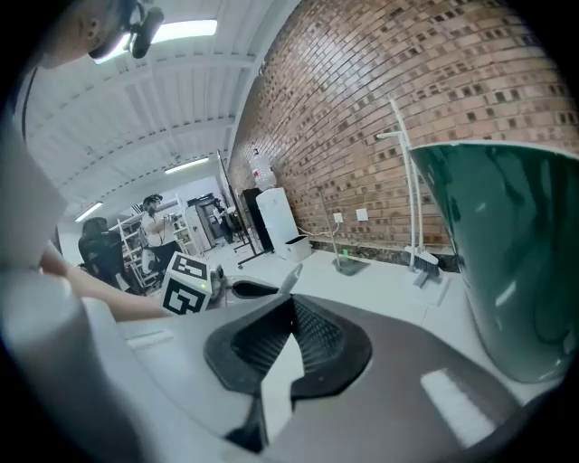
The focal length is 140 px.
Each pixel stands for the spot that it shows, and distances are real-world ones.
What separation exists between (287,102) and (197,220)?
4700 mm

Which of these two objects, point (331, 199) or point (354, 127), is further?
point (331, 199)

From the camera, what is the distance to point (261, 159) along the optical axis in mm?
1499

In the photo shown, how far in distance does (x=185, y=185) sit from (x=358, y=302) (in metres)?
5.167

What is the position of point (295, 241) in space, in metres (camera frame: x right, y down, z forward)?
(0.039, 0.161, 1.582)

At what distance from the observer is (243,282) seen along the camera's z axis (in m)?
0.234

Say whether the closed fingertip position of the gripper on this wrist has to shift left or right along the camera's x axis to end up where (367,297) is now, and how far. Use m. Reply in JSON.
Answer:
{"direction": "right", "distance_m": 0.450}

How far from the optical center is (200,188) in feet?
12.997

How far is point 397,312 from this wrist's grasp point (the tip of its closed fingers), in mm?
761

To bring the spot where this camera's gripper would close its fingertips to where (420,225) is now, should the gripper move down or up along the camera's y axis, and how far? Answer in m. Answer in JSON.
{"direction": "up", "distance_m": 0.065}

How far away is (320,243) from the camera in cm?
155.0

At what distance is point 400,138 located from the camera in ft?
1.504

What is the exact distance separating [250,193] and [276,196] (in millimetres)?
682

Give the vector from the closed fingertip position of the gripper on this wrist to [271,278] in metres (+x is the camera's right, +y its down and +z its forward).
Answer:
(-0.196, 0.453, 1.226)

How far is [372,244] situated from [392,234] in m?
0.194

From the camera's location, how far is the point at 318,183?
1237mm

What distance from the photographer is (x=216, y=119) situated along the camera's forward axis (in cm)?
227.8

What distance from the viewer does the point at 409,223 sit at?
2.304 feet

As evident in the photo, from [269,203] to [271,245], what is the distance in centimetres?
80.8

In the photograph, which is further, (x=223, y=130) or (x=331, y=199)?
(x=223, y=130)

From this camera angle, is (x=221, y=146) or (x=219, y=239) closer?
(x=221, y=146)

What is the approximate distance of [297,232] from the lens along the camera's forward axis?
1658 mm

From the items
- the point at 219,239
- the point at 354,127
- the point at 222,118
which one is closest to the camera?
the point at 354,127

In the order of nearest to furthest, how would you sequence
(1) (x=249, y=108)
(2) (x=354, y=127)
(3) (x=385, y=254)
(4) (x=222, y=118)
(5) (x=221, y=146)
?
(2) (x=354, y=127) → (3) (x=385, y=254) → (1) (x=249, y=108) → (4) (x=222, y=118) → (5) (x=221, y=146)

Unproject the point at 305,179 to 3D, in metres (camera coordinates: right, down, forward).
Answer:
(0.138, -0.501, 1.368)

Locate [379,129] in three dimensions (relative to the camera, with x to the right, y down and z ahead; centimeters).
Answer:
(52.0, -58.5, 63.1)

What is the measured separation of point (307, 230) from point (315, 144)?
0.976 m
